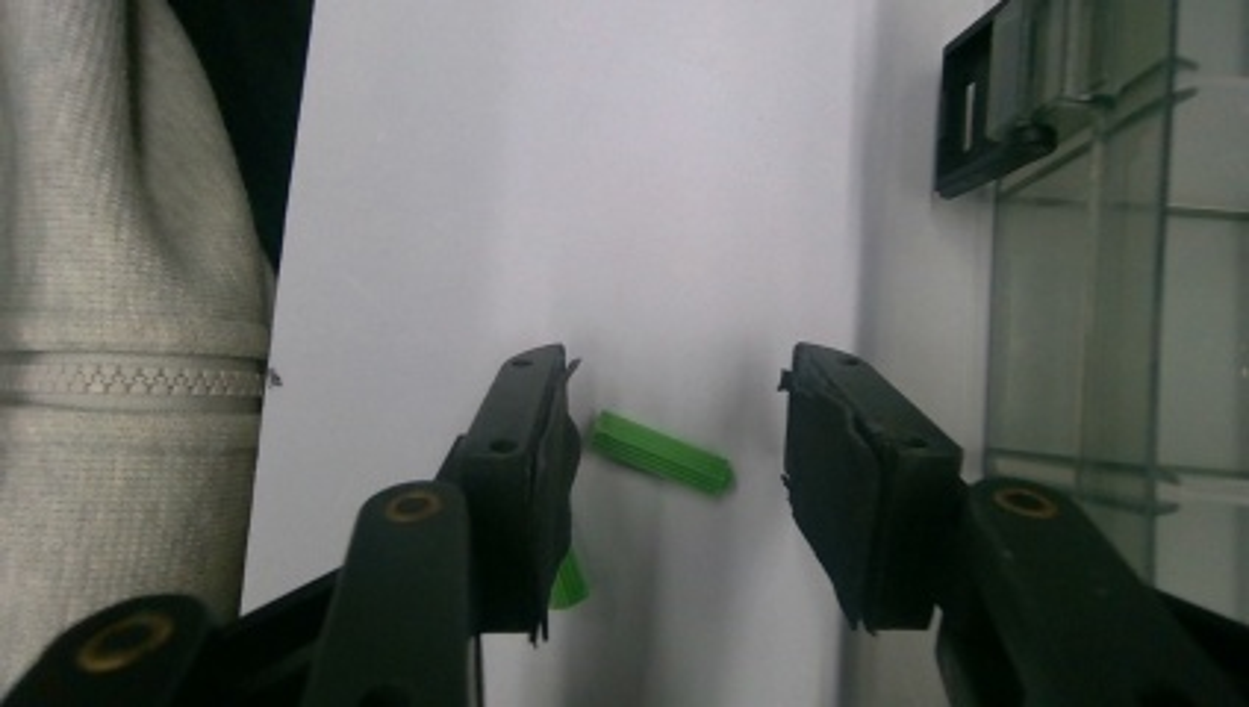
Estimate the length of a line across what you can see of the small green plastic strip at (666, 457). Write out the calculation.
Physical span ≈ 2.6 cm
Opposite edges: (596, 430), (733, 484)
Span in the image = √((733 - 596)² + (484 - 430)²) = 147 px
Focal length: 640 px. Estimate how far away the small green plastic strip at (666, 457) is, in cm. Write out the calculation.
Distance = focal length · physical span / span in the image = 640 · 2.6 / 147 = 11.3 cm
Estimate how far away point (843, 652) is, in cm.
11.3
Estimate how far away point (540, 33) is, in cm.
12.1
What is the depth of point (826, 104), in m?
0.12
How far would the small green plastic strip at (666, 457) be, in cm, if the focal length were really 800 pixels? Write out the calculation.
Distance = focal length · physical span / span in the image = 800 · 2.6 / 147 = 14.1 cm
